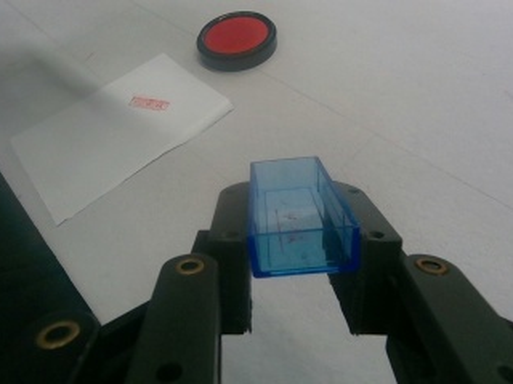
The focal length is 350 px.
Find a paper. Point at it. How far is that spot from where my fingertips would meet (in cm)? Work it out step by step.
Where the fingertips would meet: at (285, 211), depth ~ 11.2 cm
Paper: at (106, 136), depth ~ 26.4 cm
Forward = object depth - fingertip depth = 26.4 - 11.2 = 15.2 cm
Right of the fingertips ~ -12.3 cm
Down from the fingertips ~ -4.8 cm
Total distance = sqrt(forward**2 + right**2 + down**2) = sqrt(15.2**2 + (-12.3)**2 + (-4.8)**2) = 20.1 cm
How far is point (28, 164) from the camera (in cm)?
25.9
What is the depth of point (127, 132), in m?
0.264
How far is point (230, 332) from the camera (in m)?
0.079
